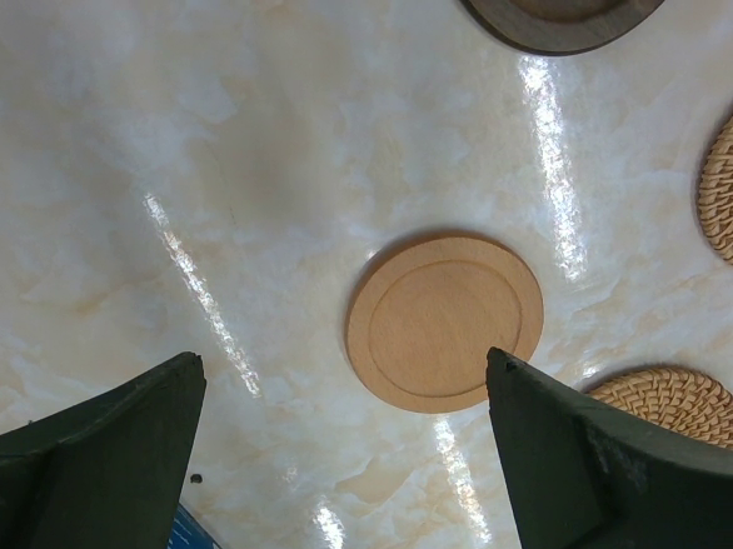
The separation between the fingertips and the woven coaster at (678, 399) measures 0.20 m.
